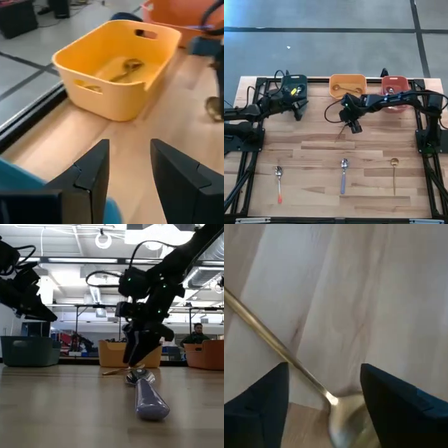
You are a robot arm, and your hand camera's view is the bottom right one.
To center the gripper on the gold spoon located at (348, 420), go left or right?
The gold spoon located at (348, 420)? right.
